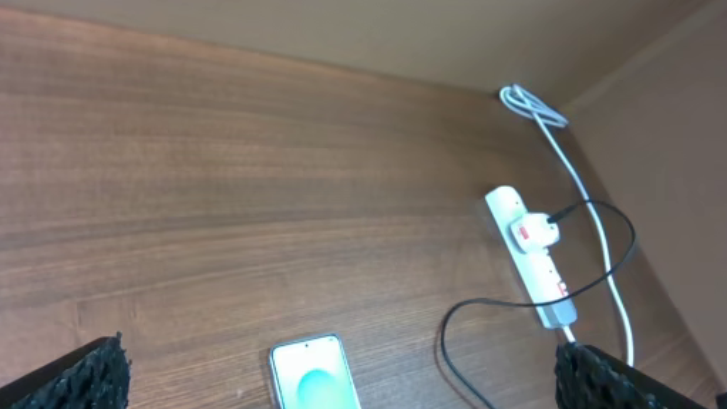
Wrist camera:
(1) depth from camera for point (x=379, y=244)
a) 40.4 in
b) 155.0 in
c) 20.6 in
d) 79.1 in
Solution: c
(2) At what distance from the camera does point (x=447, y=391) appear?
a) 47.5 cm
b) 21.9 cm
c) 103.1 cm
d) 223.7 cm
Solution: a
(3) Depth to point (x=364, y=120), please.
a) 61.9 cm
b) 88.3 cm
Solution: a
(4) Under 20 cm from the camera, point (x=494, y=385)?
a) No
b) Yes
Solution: a
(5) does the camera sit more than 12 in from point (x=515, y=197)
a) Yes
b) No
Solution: a
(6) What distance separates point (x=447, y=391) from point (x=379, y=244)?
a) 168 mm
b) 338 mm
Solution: a
